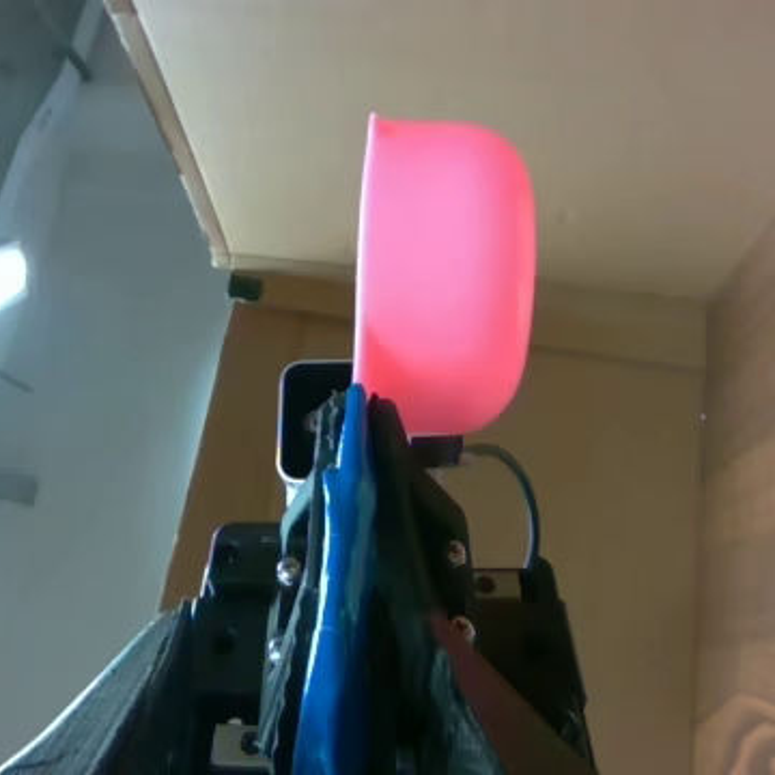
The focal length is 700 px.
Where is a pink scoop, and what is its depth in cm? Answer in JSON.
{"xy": [446, 216], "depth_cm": 14.3}
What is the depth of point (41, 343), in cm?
245.6
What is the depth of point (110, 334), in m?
2.42
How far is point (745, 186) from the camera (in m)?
0.81
